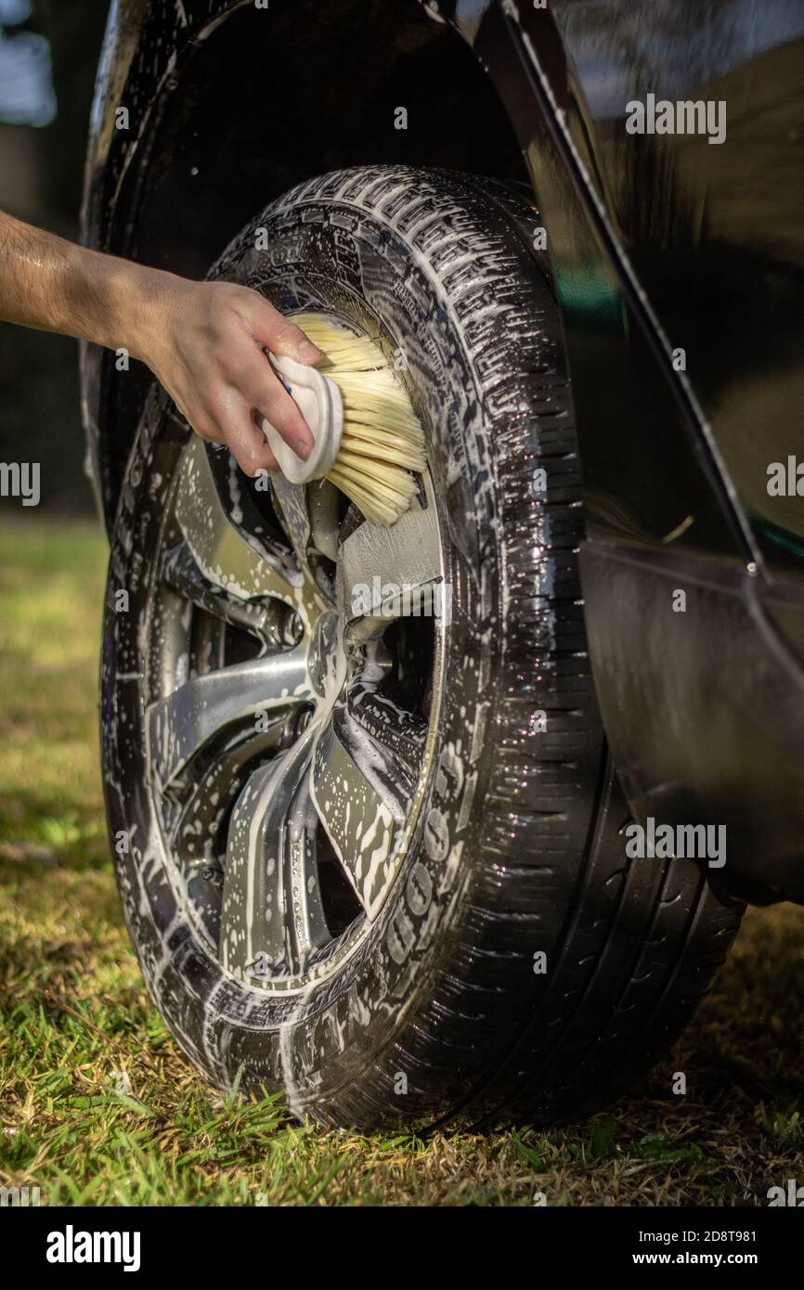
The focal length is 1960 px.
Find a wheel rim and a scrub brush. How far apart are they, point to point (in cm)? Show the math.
Wheel rim: pixel (288, 711), depth ≈ 155.8 cm
Scrub brush: pixel (351, 422), depth ≈ 132.1 cm
Difference across the image ≈ 21.0 cm
Depth difference = 155.8 - 132.1 = 23.7 cm
Total distance = √(difference across the image² + depth difference²) = √(21.0² + 23.7²) = 31.7 cm
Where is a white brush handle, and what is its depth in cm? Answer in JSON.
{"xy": [317, 417], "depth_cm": 130.0}
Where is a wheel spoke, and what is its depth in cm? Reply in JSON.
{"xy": [271, 873], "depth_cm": 148.8}
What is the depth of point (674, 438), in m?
1.129
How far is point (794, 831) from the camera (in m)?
1.108
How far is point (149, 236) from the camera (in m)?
1.698
